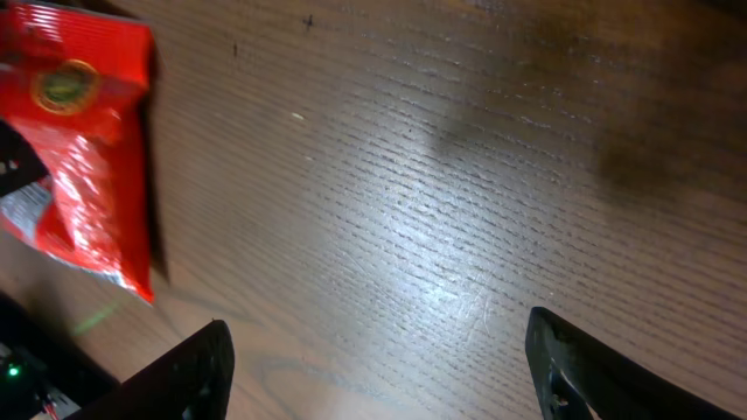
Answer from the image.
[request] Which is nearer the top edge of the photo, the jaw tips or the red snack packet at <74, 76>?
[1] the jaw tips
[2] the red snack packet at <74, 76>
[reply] 2
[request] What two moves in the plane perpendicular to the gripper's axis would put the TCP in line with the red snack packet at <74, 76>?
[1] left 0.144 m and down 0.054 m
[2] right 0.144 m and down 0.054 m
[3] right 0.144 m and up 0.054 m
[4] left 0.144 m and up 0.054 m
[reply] 4
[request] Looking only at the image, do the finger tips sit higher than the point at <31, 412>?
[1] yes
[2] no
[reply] 1
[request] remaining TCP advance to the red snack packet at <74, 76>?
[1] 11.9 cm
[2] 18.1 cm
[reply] 1
